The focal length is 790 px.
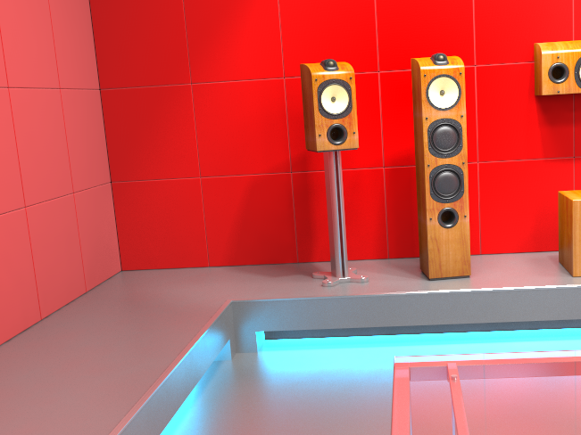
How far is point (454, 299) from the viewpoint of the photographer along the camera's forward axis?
137 inches

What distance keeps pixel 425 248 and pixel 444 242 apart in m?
0.11

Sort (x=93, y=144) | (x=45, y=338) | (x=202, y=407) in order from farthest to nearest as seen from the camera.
(x=93, y=144) > (x=45, y=338) > (x=202, y=407)

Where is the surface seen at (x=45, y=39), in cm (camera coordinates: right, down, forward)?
(-112, -81, 378)

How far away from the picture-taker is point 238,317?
11.9 ft

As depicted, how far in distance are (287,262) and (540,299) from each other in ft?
4.84

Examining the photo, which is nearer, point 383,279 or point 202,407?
point 202,407

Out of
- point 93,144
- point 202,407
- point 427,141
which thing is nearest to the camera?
point 202,407

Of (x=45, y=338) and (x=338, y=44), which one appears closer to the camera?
(x=45, y=338)

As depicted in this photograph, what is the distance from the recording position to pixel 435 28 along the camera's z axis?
4077 mm

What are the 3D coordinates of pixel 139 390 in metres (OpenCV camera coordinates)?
(-0.48, 0.55, 2.54)

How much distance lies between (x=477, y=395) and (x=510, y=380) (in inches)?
3.1

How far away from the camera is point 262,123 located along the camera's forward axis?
4280mm

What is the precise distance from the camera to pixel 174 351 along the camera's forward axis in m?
2.93

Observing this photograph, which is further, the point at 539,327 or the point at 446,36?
the point at 446,36

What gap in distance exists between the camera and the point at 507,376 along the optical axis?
1.18m

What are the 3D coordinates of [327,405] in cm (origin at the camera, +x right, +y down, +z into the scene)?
(14, 70, 293)

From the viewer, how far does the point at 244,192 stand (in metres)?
4.35

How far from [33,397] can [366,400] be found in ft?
3.84

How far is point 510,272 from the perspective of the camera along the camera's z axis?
148 inches

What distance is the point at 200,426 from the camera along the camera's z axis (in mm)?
2841

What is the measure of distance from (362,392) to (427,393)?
6.37 feet

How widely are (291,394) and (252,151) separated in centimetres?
163
